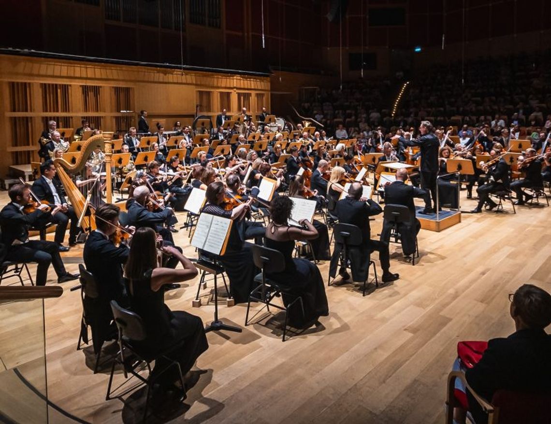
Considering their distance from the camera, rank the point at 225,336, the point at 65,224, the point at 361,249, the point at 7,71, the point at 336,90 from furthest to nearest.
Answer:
the point at 336,90 → the point at 7,71 → the point at 65,224 → the point at 361,249 → the point at 225,336

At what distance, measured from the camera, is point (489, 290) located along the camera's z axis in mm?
5688

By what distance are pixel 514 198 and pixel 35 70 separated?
1150cm

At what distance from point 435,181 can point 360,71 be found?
1546 centimetres

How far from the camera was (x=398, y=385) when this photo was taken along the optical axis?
3.79 m

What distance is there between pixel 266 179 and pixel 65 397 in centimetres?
428

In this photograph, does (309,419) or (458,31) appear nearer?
(309,419)

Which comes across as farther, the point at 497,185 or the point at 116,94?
the point at 116,94

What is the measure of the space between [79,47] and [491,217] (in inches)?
486

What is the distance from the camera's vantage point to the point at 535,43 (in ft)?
65.9

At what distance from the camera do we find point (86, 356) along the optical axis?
430 centimetres

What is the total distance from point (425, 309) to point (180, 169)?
6283 millimetres

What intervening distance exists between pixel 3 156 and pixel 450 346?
11558mm

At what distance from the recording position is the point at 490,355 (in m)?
2.43

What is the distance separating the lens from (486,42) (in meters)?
21.4

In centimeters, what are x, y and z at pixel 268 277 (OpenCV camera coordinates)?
(-6, 61, 476)

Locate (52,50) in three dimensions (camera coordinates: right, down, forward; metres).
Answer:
(-6.25, -4.53, 14.52)

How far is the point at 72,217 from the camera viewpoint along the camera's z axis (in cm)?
736

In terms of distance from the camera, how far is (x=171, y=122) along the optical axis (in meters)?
16.4

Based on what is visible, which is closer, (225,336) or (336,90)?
(225,336)

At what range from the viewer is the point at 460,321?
16.1 ft

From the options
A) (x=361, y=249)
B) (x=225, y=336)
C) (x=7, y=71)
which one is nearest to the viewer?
(x=225, y=336)

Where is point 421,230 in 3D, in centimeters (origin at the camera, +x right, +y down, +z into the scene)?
(240, 31, 849)
